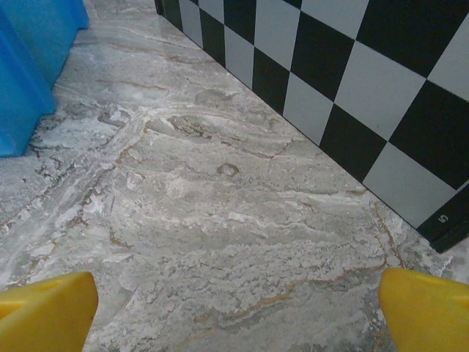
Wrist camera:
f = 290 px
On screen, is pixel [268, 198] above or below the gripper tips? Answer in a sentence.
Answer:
Pixel [268, 198] appears above the gripper tips in the image.
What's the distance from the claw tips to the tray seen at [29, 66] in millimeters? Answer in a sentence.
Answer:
The gap is 202mm.
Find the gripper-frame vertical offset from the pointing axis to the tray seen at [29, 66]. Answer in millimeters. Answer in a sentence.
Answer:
Go 58mm up.
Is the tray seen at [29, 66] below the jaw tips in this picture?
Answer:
No.
